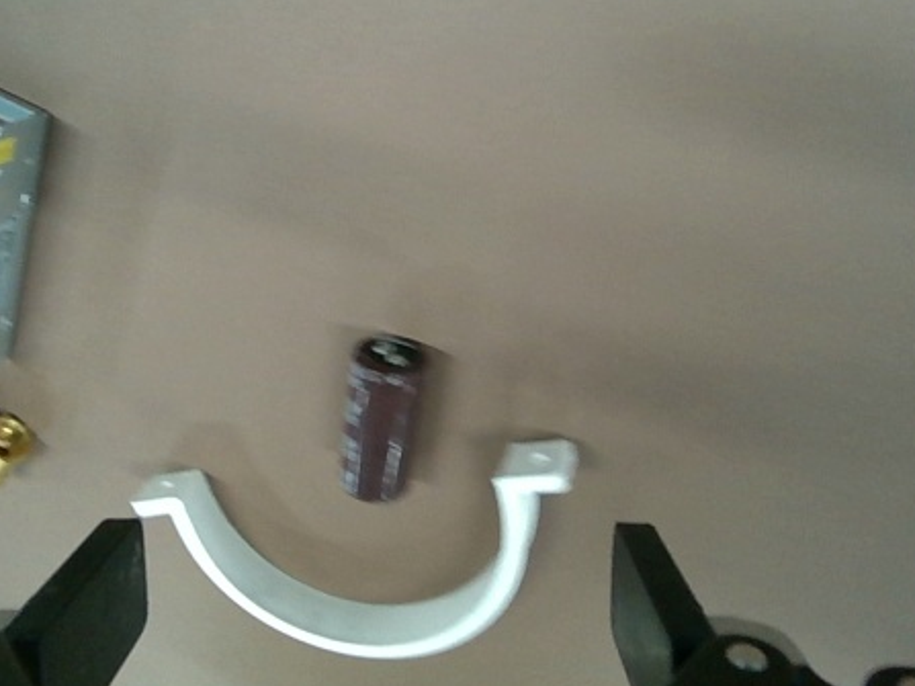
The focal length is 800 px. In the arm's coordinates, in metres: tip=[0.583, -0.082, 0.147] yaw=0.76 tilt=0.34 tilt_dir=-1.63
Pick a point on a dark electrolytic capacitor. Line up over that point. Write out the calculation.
Dark electrolytic capacitor: pixel (387, 369)
Spot straight below the gripper: (498, 305)
Offset right in the picture ≈ -0.039 m
Offset up in the picture ≈ -0.021 m
Picture right, in the arm's axes = (cos(yaw), sin(yaw)) = (cos(0.76), sin(0.76)) = (0.725, 0.689)
Picture up, in the arm's axes = (-sin(yaw), cos(yaw)) = (-0.689, 0.725)
Move = offset right × picture right + offset up × picture up = -0.039 × (0.725, 0.689) + (-0.021) × (-0.689, 0.725) = (-0.014, -0.042) m
Goal = tip + move = (0.583, -0.082) + (-0.014, -0.042) = (0.569, -0.124) m
Length of the move = √((-0.014)² + (-0.042)²) = 0.044 m
Already lined up (within 0.02 m)? 0.044 ≥ 0.02, so no
